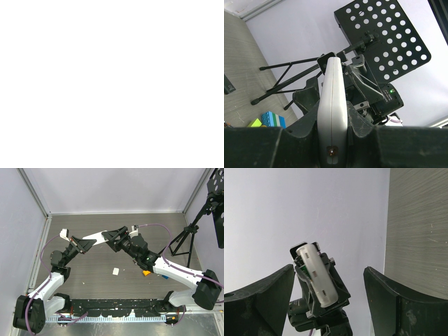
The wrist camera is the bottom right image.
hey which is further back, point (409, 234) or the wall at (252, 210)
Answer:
Farther: the wall at (252, 210)
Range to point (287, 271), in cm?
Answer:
Roughly 12.5 centimetres from the viewpoint.
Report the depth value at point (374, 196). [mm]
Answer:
Looks like 726 millimetres.
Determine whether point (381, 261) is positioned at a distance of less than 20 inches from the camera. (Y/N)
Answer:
N
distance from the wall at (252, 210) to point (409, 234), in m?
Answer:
About 0.624 metres, straight-line.
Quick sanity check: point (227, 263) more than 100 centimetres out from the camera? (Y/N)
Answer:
N
